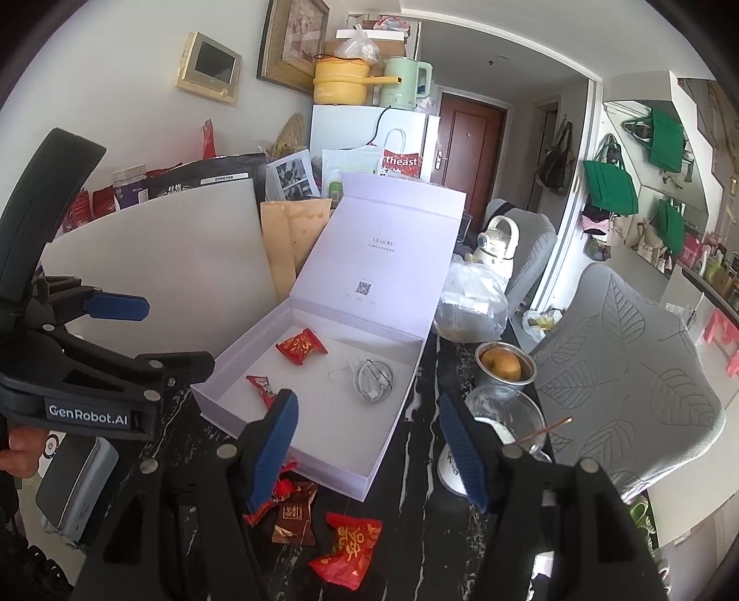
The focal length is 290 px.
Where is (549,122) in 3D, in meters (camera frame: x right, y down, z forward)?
(1.938, -2.100, 2.007)

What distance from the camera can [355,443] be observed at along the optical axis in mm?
309

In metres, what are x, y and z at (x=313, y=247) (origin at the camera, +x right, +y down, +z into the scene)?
(-0.097, -0.129, 0.490)

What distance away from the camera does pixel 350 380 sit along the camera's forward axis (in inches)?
15.34

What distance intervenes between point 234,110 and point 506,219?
2.520 ft

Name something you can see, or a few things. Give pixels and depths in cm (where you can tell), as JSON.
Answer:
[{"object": "coiled white cable", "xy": [372, 377]}, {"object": "open lilac box", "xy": [222, 370], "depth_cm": 32.5}, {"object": "red packet", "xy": [351, 548], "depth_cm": 18.6}, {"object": "brown packet", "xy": [293, 516], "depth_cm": 21.9}]

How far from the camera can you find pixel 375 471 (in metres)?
0.233

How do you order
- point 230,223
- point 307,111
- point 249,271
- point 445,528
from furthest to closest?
point 307,111 > point 249,271 > point 230,223 > point 445,528

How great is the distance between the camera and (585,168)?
126.7 centimetres

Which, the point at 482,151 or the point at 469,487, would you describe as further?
the point at 482,151

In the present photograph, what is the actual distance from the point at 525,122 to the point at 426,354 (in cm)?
360.0

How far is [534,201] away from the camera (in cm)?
253.4

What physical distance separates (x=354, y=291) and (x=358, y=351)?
93 mm

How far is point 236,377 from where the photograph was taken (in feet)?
1.167

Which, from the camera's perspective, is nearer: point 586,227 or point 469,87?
point 586,227

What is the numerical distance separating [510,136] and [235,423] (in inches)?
161.71

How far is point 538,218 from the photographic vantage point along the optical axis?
705 millimetres

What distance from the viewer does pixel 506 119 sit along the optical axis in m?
2.750
